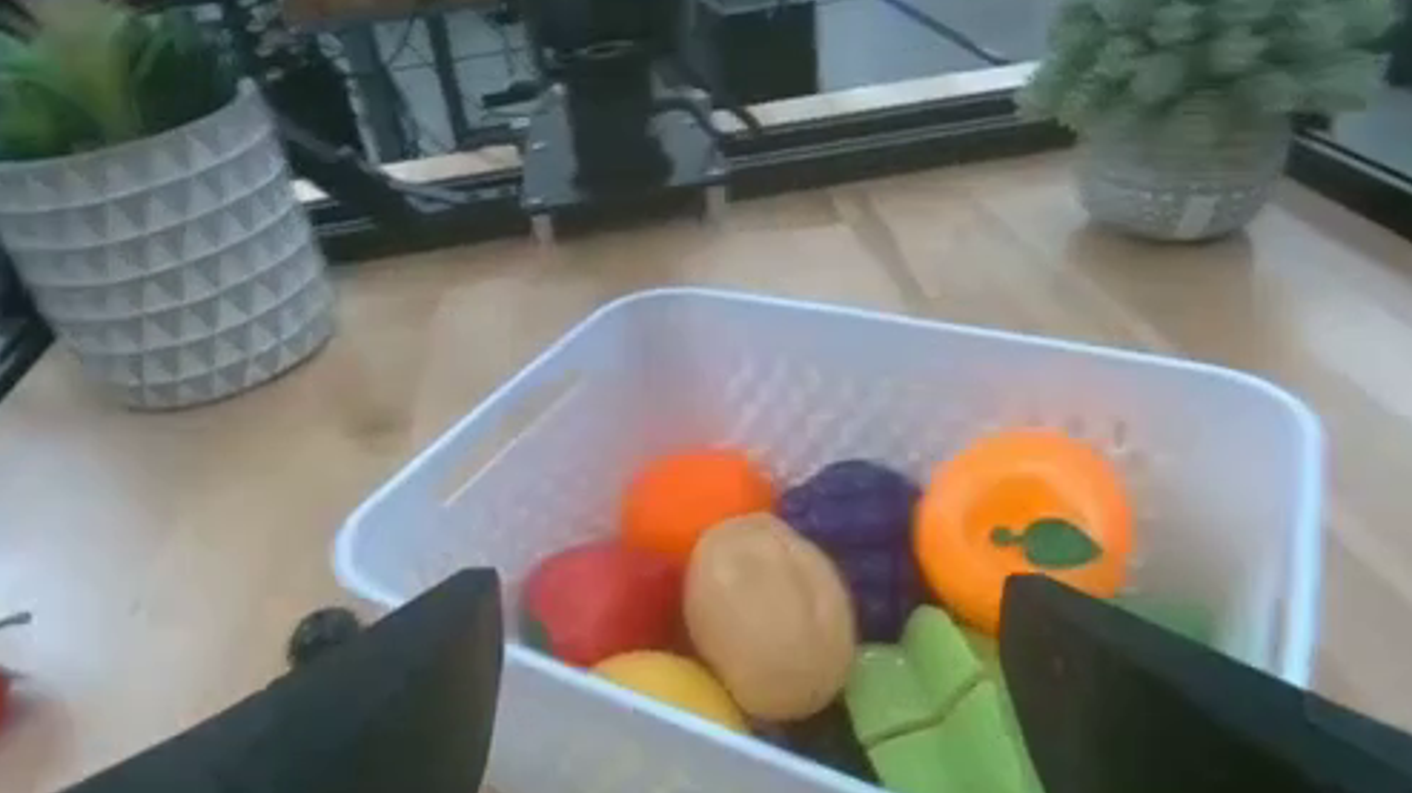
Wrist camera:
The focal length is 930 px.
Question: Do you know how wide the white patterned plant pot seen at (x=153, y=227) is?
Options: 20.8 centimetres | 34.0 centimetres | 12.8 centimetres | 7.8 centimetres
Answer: 12.8 centimetres

